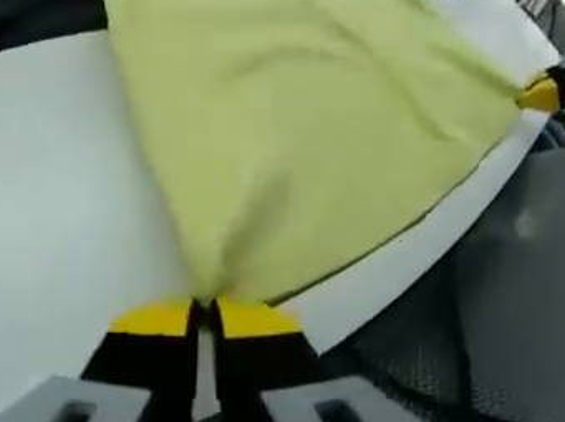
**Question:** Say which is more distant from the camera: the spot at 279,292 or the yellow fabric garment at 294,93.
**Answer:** the yellow fabric garment at 294,93

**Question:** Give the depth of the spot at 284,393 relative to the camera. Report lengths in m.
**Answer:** 0.071 metres

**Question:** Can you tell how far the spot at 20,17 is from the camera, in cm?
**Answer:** 15.6 centimetres

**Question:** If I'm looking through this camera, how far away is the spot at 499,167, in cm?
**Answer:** 26.3 centimetres

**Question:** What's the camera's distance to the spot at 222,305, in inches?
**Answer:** 4.4 inches

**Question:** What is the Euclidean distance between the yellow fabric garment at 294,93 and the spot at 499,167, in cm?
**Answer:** 20.1 centimetres

